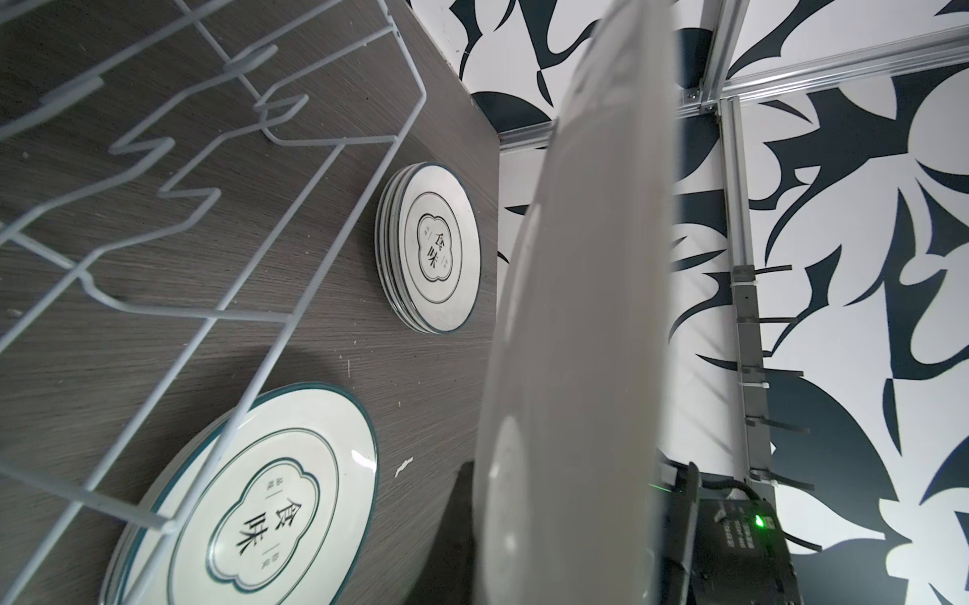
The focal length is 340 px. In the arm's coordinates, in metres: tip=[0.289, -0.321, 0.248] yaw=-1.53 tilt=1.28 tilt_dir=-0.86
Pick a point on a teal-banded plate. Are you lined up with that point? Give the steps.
Teal-banded plate: at (270, 536)
Spot straight below the gripper: (86, 424)
Error right in the image ≈ 0.090 m
Error up in the image ≈ -0.085 m
Image right, in the arm's axes = (cos(yaw), sin(yaw)) = (cos(-1.53), sin(-1.53)) = (0.041, -0.999)
Image up, in the arm's axes = (-sin(yaw), cos(yaw)) = (0.999, 0.041)
Move = error right · image right + error up · image up = 0.090 · (0.041, -0.999) + (-0.085) · (0.999, 0.041) = (-0.081, -0.093) m
Target = tip + move = (0.289, -0.321) + (-0.081, -0.093) = (0.208, -0.414) m
Distance to move = √((-0.081)² + (-0.093)²) = 0.123 m
Lined up (within 0.02 m)? 0.123 ≥ 0.02, so no
